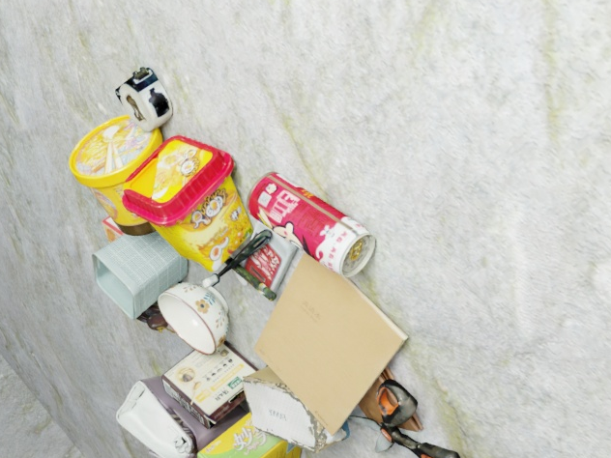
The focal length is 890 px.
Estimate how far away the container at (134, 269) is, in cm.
126.5
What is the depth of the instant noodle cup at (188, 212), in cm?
102.7
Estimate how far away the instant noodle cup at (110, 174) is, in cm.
110.9
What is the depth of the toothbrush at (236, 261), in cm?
105.8
